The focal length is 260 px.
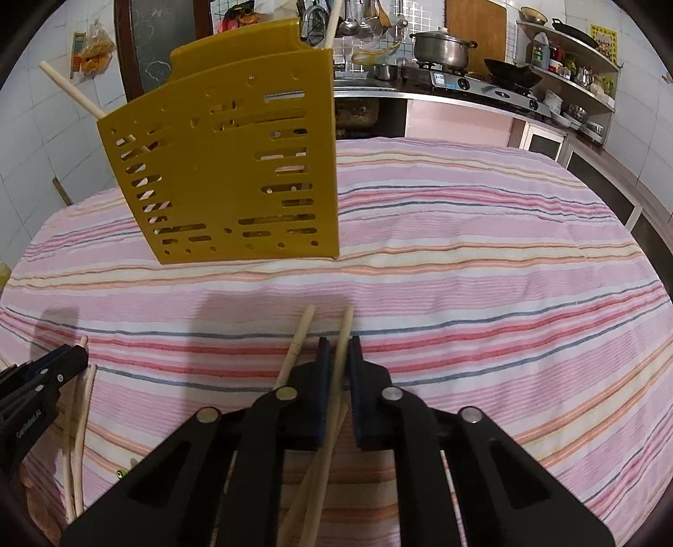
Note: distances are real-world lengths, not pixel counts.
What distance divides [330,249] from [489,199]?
0.169 metres

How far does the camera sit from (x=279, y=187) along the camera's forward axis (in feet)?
0.464

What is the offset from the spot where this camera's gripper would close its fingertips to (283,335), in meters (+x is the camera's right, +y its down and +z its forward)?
(-0.030, -0.005, 0.006)

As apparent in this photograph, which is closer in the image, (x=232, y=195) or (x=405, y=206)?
(x=232, y=195)

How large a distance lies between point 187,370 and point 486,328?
17.2cm

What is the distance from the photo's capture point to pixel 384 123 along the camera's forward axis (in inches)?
34.82

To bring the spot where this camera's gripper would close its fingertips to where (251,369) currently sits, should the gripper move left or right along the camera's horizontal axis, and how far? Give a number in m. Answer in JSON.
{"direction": "left", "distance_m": 0.045}

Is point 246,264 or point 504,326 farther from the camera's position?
point 246,264

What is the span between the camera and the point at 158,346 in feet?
0.422

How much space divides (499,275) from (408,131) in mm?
884

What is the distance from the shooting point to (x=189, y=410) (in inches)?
4.13

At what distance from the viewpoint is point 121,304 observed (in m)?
0.150

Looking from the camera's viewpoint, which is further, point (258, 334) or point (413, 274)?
point (413, 274)

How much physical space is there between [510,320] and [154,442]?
21.6cm

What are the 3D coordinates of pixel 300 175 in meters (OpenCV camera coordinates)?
(-0.020, -0.055, 0.134)

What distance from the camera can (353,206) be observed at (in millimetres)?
211

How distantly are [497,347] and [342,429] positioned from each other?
0.094 m

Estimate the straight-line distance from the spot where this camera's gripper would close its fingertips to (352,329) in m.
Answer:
0.013

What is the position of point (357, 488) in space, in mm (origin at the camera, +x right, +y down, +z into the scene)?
(8, 91, 83)

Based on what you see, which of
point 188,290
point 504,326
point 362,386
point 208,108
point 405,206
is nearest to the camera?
point 362,386

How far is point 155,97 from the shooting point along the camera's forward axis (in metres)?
0.088

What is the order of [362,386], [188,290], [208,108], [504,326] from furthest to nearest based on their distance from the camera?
1. [188,290]
2. [504,326]
3. [208,108]
4. [362,386]

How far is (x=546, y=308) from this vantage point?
13.4 cm

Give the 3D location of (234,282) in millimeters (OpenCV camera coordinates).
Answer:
(-67, 4, 160)

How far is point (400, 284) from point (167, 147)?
16.3cm

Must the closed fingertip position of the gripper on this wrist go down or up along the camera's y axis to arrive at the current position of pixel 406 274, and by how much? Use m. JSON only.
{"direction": "up", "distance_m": 0.037}

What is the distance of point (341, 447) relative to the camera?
0.096 metres
